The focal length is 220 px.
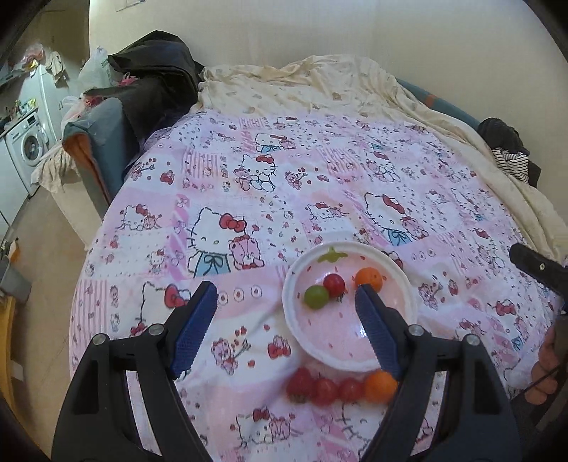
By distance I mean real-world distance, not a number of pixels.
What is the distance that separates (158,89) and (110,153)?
52.9 centimetres

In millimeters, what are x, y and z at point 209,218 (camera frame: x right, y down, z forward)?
(-126, -17, 347)

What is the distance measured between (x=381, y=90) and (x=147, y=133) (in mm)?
1265

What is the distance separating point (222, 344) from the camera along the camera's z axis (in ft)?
0.754

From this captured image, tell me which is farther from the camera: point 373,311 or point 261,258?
point 261,258

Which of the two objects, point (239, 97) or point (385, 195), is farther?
point (239, 97)

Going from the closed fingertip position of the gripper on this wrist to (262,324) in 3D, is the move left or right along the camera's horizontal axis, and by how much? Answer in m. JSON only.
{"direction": "left", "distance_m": 0.028}

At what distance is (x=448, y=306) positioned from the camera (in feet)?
0.910

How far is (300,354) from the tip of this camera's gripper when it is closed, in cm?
14.6

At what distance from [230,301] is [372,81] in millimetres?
1438

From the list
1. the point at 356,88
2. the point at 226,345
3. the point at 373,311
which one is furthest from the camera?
the point at 356,88

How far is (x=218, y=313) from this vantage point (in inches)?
9.99

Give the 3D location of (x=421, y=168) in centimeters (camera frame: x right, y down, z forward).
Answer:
(40.5, -17.7, 54.4)

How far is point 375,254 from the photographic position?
1.077ft

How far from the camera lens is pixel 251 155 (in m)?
0.496

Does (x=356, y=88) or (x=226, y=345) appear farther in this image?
(x=356, y=88)

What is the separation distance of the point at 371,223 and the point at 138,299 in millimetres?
385

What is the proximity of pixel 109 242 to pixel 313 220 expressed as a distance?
338 millimetres

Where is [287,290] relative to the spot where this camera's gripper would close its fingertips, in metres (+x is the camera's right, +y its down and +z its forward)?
(0.003, 0.044, 0.141)

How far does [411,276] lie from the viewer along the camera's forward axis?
310mm

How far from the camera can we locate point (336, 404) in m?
0.189

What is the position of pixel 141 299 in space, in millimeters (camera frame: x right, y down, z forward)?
(-183, 90, 224)

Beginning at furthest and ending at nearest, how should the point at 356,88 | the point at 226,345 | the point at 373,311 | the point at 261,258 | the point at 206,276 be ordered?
the point at 356,88 > the point at 261,258 > the point at 206,276 > the point at 226,345 > the point at 373,311

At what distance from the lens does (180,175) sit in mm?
375

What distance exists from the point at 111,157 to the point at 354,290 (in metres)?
0.510

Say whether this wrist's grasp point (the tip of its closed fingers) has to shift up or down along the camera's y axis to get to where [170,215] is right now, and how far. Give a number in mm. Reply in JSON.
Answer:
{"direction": "up", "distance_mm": 54}

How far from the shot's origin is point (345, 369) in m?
0.203
